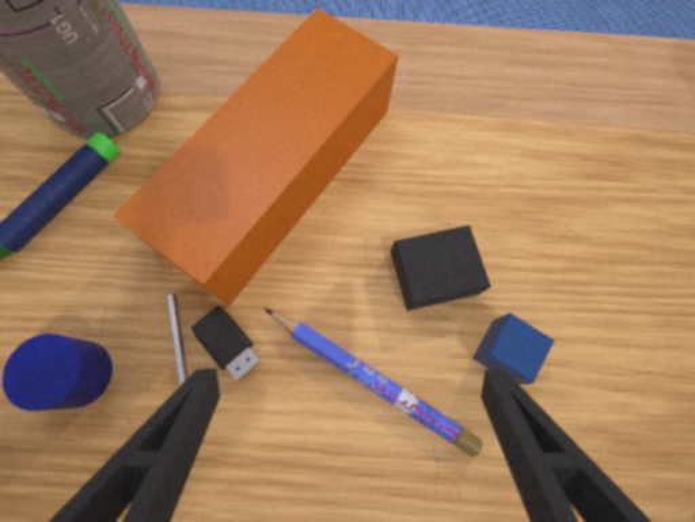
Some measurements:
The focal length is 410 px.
(1) How far back from the lens is pixel (56, 226)?
Solution: about 22.4 centimetres
(2) Looking at this photo, what's the depth of the marker near (56, 193)?
Solution: about 21.5 centimetres
(3) 38 centimetres — is pixel (665, 458) closer than that to the camera?
Solution: yes
(4) What's the camera's distance to the cylinder near (56, 373)?
Solution: about 17.5 centimetres
